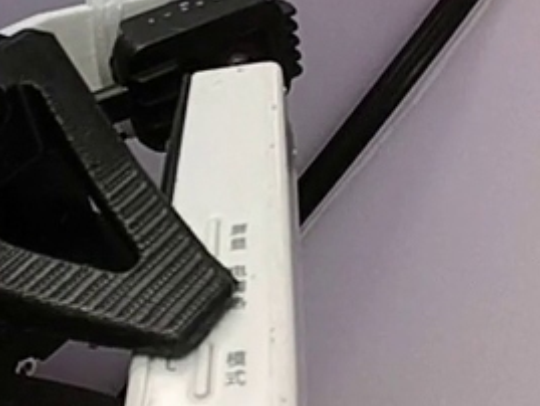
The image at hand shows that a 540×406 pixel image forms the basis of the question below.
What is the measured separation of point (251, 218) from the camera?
0.399ft

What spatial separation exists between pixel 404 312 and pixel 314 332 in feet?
0.393

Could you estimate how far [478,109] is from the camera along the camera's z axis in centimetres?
77.4

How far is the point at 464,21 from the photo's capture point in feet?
2.744

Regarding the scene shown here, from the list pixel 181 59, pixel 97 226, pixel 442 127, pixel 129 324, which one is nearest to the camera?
pixel 129 324

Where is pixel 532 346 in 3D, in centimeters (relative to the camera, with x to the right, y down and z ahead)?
(25.4, 14.0, 62.4)

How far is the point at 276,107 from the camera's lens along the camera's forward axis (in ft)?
0.482

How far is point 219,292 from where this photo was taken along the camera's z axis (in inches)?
4.04

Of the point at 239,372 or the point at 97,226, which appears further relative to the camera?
the point at 97,226

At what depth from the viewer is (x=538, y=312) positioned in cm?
63.5

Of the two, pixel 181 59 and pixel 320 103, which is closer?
pixel 181 59

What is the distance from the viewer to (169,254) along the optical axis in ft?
0.346

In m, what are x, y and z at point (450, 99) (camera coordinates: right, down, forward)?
(0.219, -0.121, 0.806)

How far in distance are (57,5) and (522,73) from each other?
51.6 centimetres

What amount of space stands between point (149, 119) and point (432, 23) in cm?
71.8

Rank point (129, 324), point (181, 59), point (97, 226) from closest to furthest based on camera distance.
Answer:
point (129, 324)
point (97, 226)
point (181, 59)

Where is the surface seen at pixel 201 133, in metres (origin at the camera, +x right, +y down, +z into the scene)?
(-0.014, -0.014, 0.143)

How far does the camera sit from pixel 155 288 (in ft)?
0.333

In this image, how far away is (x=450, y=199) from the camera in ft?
2.476

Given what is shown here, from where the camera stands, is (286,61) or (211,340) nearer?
(211,340)

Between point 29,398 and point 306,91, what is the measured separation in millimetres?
707

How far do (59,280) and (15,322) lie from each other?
0.036ft
